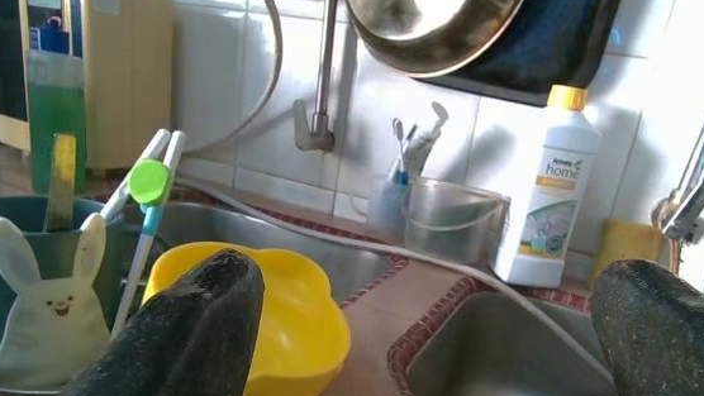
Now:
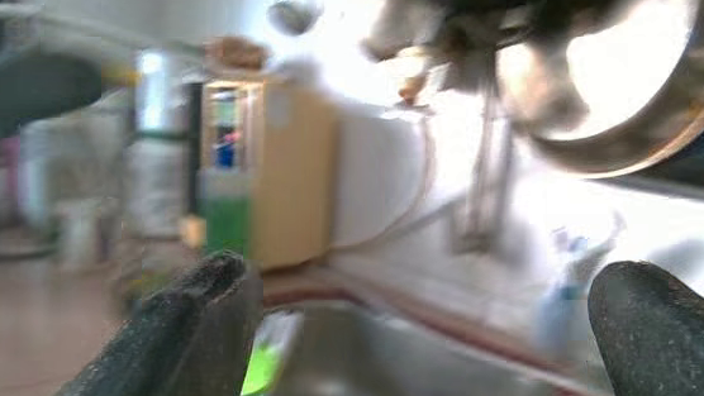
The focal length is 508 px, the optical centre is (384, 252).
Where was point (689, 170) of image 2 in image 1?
[492, 71]
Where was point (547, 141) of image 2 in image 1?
[382, 40]
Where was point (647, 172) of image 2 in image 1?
[461, 73]
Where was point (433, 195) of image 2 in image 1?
[282, 95]
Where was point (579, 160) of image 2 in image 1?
[408, 59]
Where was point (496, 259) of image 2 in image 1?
[342, 156]
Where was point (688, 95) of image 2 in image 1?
[496, 6]
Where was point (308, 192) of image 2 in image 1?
[149, 91]
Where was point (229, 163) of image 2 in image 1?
[54, 50]
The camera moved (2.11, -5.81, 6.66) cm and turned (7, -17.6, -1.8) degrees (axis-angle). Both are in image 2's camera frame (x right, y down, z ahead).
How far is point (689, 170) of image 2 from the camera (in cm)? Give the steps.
In image 1: (492, 71)
Lens distortion: small
Corrected for the turn = (492, 71) rotated by (-7, 17.6, 1.8) degrees = (670, 127)
Parallax in y = 127 - 170 = -43 px
Pixels from centre = 127 - 252 = -125 px
Depth = (focal length * move down - pixels from centre * move ahead) / parallax = (508 * (-5.81) - (-125) * 6.66) / (-43) = (-2951.48 - (-832.5)) / (-43) = -2118.98 / (-43) = 49.3 cm
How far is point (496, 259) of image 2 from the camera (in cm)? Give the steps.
In image 1: (342, 156)
Lens distortion: small
Corrected for the turn = (342, 156) rotated by (-7, 17.6, 1.8) degrees = (502, 219)
Parallax in y = 219 - 259 = -40 px
Pixels from centre = 219 - 252 = -33 px
Depth = (focal length * move down - pixels from centre * move ahead) / parallax = (508 * (-5.81) - (-33) * 6.66) / (-40) = (-2951.48 - (-219.78)) / (-40) = -2731.7 / (-40) = 68.3 cm
